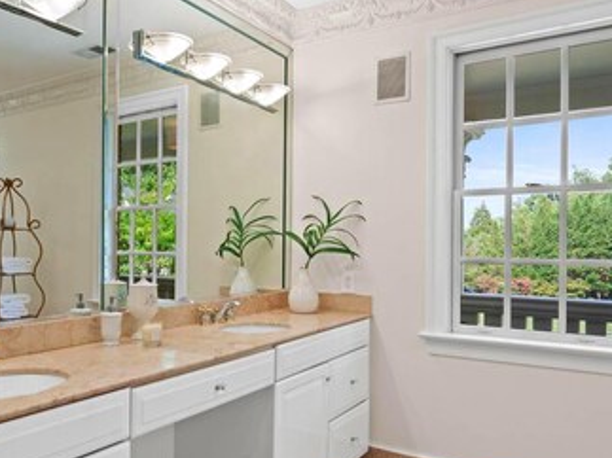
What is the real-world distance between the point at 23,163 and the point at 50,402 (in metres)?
0.94

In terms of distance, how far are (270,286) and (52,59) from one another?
177 centimetres

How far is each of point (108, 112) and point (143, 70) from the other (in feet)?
0.98

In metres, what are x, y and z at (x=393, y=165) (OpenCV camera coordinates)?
(0.44, -0.33, 3.10)

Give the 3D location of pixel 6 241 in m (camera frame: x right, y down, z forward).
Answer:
(-1.02, 0.04, 1.76)

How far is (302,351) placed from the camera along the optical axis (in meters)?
2.40

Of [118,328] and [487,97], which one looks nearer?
[118,328]

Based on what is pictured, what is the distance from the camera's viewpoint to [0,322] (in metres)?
1.69

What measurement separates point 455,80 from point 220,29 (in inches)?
49.3

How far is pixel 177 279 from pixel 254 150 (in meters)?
0.92

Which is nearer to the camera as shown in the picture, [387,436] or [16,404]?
[16,404]

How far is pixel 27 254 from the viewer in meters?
1.83

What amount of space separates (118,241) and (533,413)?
2.08 m

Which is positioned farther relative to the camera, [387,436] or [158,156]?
[387,436]

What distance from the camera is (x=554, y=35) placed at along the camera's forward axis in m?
2.91

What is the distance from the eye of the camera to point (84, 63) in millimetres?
2043

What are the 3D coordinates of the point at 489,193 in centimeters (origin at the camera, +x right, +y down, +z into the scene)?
(91, -17, 303)

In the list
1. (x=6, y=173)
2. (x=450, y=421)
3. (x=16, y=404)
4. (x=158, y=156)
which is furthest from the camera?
(x=450, y=421)

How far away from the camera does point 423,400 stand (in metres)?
3.00

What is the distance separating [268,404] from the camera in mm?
2191

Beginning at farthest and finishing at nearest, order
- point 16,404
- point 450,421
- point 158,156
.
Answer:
point 450,421 → point 158,156 → point 16,404

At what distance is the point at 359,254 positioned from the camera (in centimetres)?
316

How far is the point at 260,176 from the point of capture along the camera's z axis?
3156 mm
